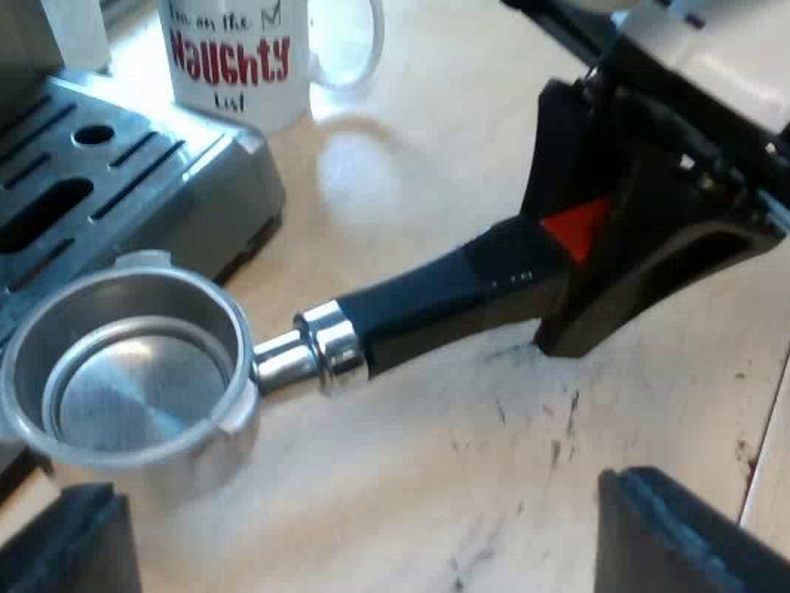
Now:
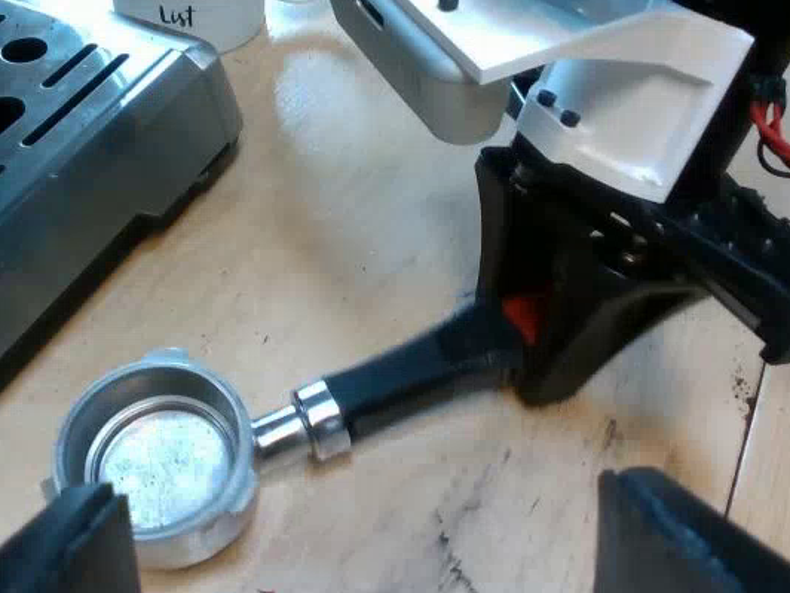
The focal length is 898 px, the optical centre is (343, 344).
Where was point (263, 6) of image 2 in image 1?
[308, 92]
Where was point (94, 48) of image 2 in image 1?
[155, 134]
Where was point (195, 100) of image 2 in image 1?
[244, 179]
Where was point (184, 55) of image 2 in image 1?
[235, 140]
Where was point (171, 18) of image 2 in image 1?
[225, 105]
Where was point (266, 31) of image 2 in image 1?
[310, 115]
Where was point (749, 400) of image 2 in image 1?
[750, 461]
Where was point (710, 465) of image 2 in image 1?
hidden
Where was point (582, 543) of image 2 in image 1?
[589, 592]
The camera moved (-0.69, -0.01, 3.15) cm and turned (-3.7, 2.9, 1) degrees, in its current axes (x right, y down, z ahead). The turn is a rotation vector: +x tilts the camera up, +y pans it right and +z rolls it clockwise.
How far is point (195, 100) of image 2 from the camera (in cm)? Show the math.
Same point in image 1: (244, 179)
Lens distortion: small
With the camera's turn undone = (244, 179) rotated by (3.7, -2.9, -1) degrees = (192, 119)
Shift in y = 119 - 100 = 19 px
Pixels from centre = 119 - 344 = -225 px
Depth = (focal length * move down - pixels from centre * move ahead) / shift = (898 * (-0.01) - (-225) * 3.15) / 19 = (-8.98 - (-708.75)) / 19 = 699.77 / 19 = 36.8 cm
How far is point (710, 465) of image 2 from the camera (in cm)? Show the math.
Same point in image 1: hidden, so can't triangulate
Estimated depth: about 31.8 cm
